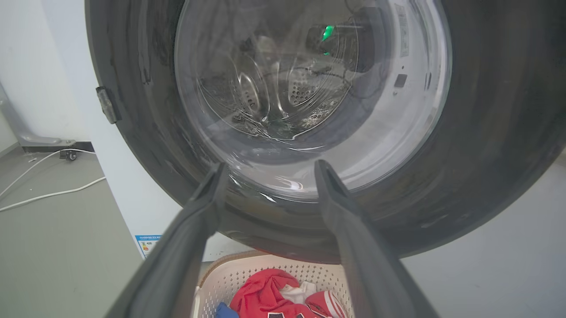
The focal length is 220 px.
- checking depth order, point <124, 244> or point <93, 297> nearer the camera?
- point <93, 297>
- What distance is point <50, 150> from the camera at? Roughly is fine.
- approx. 89 cm
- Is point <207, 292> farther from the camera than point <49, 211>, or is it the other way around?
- point <49, 211>
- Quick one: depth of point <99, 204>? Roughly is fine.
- approx. 70 cm
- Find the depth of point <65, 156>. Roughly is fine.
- approx. 88 cm
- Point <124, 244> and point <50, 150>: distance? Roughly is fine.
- approx. 69 cm
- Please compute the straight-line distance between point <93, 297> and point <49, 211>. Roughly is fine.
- approx. 40 cm
